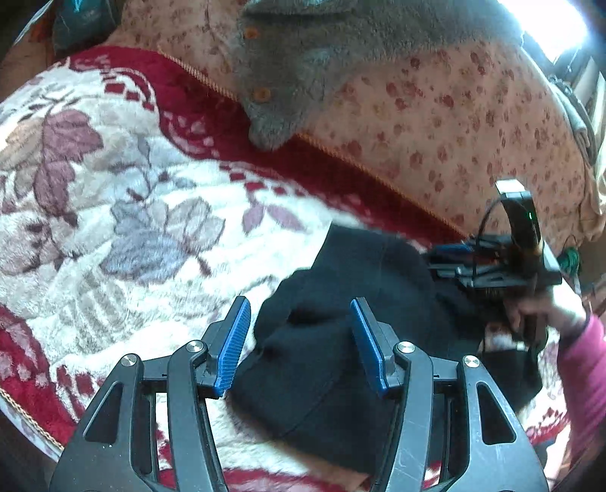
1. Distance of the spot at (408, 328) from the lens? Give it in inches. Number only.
5.4
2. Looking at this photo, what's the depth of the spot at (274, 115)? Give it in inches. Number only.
11.8
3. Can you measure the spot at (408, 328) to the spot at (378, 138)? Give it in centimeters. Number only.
31.4
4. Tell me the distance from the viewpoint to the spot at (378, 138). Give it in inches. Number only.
13.3
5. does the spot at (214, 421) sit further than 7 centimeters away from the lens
yep
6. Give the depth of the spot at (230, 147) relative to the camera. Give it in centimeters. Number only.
31.7
